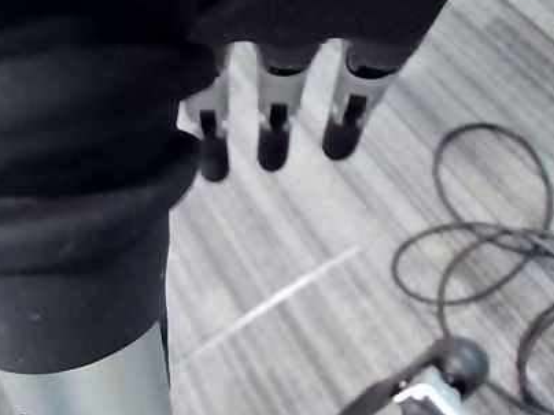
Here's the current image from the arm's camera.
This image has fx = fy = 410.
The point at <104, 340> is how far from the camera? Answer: 6.4 cm
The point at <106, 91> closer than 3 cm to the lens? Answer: no
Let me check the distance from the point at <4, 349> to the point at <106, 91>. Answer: 4.1 cm
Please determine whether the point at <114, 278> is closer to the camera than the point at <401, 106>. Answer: yes
